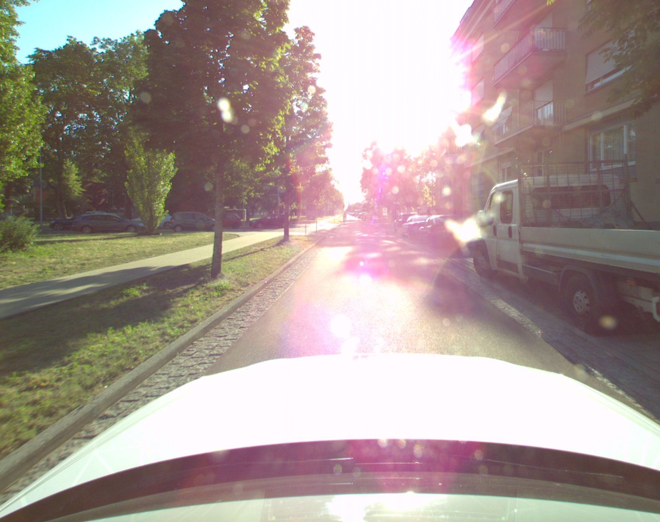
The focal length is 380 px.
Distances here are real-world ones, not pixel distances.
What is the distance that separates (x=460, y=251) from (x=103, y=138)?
35.0 m

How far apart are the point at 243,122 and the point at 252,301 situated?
3.24 metres

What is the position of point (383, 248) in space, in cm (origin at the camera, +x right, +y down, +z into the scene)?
(230, -53, 1562)

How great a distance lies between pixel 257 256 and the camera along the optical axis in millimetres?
13098

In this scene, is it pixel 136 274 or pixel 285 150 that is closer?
pixel 136 274

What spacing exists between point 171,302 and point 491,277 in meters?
6.61

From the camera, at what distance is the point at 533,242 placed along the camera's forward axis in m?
5.81

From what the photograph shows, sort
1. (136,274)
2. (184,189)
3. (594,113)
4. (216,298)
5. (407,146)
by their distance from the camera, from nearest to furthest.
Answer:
(216,298) → (136,274) → (594,113) → (184,189) → (407,146)

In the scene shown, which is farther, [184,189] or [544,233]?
[184,189]

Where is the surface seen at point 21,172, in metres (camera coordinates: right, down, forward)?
(-14.00, -4.14, 18.74)

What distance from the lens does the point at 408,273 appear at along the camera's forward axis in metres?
9.27

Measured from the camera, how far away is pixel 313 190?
5720 centimetres

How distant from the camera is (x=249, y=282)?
8.17 m

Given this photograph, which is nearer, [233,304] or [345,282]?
[233,304]

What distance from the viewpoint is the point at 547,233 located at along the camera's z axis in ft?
17.1

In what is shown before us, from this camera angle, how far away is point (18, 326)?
18.3 ft

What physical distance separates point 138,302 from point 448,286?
5.66m

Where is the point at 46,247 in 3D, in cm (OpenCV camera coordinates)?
(-943, -55, 1400)

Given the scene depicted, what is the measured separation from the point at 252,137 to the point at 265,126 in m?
0.41

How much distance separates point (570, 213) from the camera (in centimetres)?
631

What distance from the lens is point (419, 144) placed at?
52.5m

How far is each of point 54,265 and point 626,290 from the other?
12.7 metres

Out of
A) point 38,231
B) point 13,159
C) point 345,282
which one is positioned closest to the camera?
point 345,282
